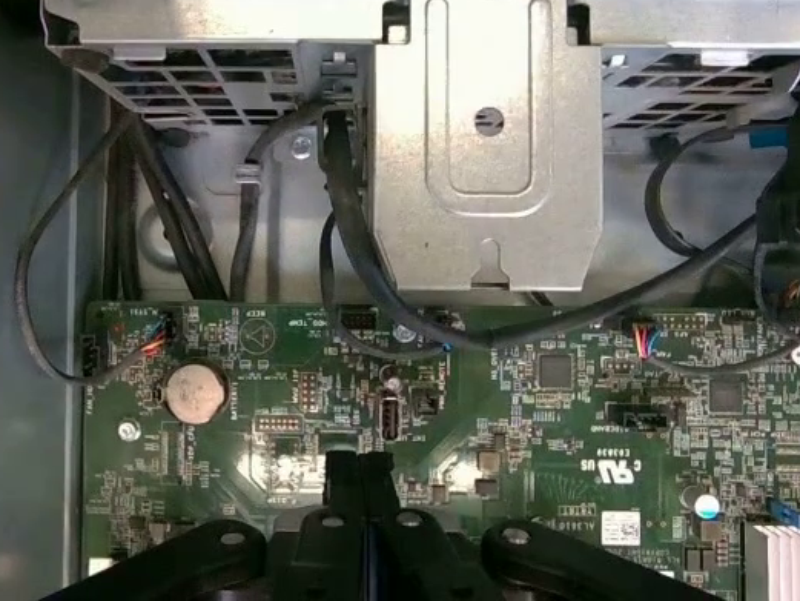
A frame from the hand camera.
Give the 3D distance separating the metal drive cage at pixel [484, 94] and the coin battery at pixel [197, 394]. 134 mm.
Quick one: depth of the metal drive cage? 129 mm.
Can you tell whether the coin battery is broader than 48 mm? No.
